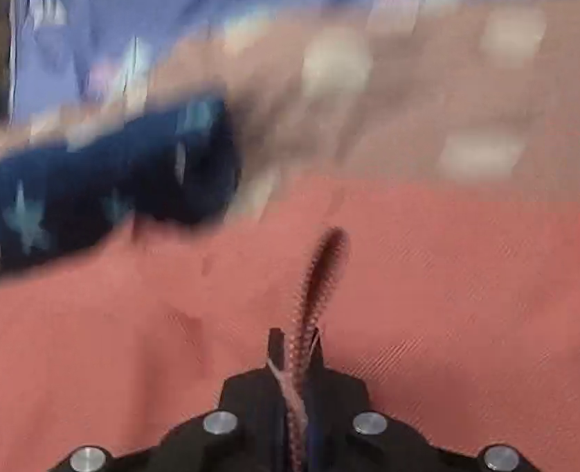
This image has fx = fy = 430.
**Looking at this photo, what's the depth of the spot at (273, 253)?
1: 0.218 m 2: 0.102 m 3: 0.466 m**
1

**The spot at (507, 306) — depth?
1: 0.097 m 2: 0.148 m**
2

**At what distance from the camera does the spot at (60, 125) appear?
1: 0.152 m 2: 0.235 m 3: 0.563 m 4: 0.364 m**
3

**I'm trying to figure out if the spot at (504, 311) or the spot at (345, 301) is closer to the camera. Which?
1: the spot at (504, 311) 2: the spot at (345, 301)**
1

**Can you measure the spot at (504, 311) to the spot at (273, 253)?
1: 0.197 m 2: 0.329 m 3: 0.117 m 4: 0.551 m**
3

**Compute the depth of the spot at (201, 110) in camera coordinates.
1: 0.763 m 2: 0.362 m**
2

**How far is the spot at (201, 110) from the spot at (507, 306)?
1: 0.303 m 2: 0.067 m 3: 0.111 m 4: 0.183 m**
1

